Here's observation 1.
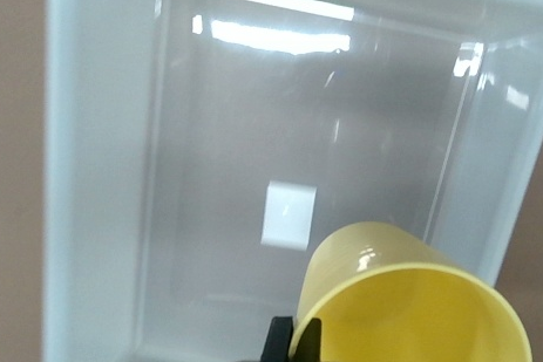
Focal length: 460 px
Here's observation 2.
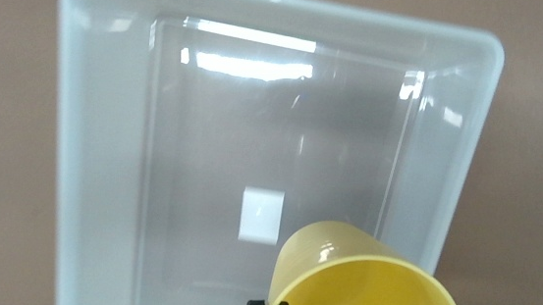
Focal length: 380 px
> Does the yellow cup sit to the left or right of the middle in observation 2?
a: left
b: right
b: right
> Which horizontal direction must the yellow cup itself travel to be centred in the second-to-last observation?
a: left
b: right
a: left
